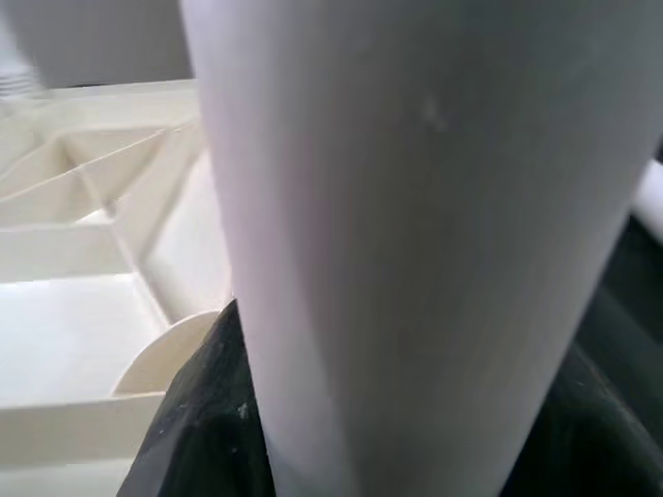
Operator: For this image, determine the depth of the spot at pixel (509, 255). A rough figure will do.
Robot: Roughly 2 in
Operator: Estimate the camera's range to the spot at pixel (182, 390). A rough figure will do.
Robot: Roughly 2 in
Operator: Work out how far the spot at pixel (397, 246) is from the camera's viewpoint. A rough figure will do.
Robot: Roughly 2 in
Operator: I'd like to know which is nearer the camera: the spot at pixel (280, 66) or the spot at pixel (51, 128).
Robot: The spot at pixel (280, 66)
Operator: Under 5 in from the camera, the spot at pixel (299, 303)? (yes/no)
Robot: Yes
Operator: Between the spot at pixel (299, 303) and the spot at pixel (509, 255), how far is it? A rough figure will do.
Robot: Roughly 1 in
